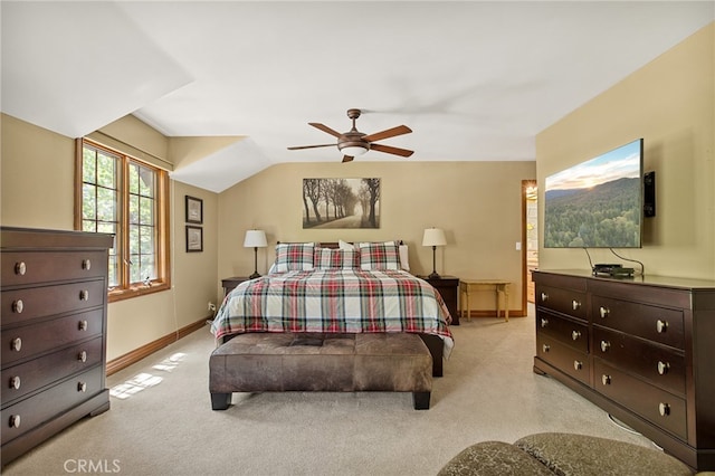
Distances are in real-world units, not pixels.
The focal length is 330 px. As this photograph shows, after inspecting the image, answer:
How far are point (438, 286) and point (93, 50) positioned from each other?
4.17 meters

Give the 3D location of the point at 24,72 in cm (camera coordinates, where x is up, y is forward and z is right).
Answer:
(98, 195, -198)

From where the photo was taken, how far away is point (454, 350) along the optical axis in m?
3.50

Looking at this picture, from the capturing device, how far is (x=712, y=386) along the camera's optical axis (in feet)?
5.16

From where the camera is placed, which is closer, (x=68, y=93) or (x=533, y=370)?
(x=68, y=93)

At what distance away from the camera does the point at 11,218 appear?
212 centimetres

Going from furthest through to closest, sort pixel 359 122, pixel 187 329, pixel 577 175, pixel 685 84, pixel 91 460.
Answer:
pixel 187 329
pixel 359 122
pixel 577 175
pixel 685 84
pixel 91 460

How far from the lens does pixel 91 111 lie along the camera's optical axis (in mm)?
2406

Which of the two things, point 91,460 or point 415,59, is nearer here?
point 91,460

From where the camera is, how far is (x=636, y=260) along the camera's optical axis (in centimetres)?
246

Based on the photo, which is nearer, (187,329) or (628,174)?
(628,174)

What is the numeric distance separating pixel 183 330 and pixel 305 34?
3.69m

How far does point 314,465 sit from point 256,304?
1.37 metres

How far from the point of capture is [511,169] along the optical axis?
5.12m

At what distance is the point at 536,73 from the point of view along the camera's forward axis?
8.16 ft

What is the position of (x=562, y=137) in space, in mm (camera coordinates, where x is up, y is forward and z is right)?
(1015, 3330, 2080)

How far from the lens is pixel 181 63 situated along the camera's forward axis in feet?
7.57

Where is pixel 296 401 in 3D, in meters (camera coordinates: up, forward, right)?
(-1.16, 2.33, -0.43)

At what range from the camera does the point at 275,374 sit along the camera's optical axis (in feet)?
7.13

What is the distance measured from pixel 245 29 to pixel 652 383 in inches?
121

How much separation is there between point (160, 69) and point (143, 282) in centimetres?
230

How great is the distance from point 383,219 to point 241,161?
223 centimetres

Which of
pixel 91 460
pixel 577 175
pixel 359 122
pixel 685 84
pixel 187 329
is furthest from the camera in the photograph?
pixel 187 329
